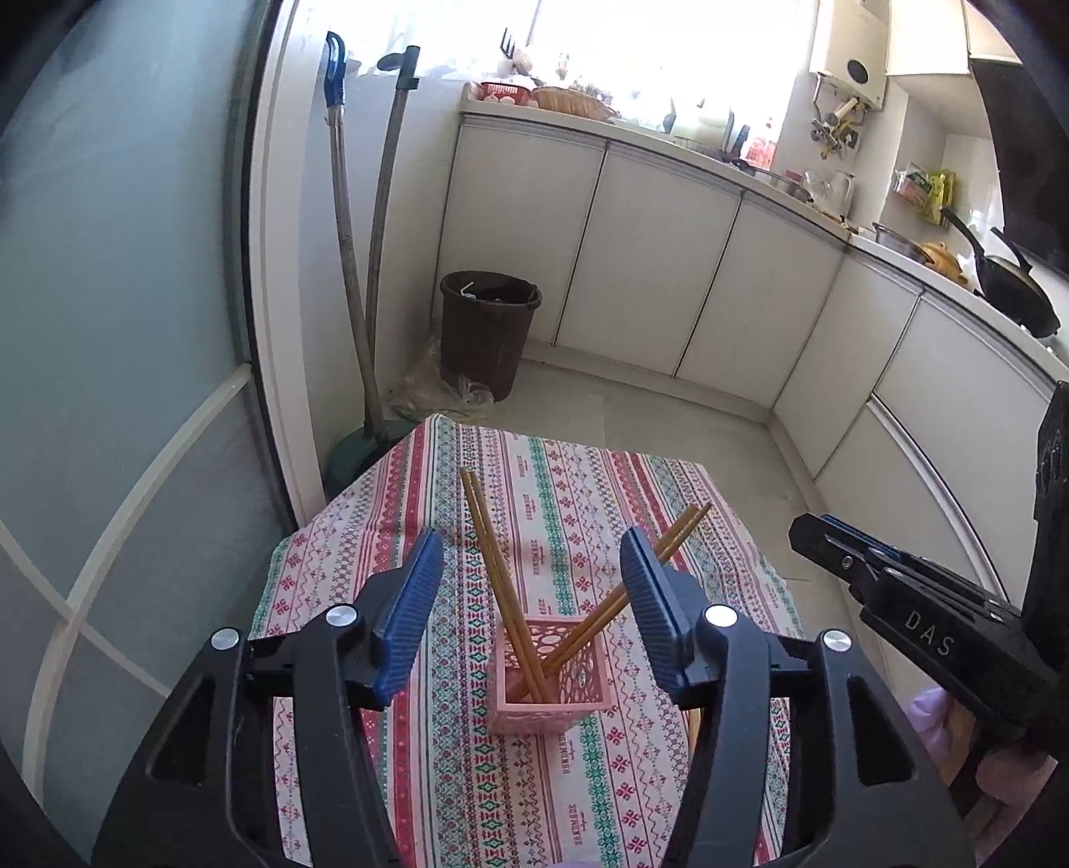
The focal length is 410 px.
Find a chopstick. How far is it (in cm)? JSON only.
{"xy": [506, 598], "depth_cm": 26.1}
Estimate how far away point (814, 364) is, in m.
1.071
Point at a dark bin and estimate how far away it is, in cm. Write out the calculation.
Location: (484, 330)
Edge pixels: (443, 318), (523, 345)
Apparent size = √((523 − 443)² + (345 − 318)²) = 84 px
True size ≈ 21.1 cm
Depth = focal length × true size ÷ apparent size = 410 × 21.1 ÷ 84 = 103.0 cm
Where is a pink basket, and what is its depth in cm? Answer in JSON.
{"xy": [580, 682], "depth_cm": 27.9}
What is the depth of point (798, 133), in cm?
107.5
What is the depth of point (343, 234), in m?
0.436
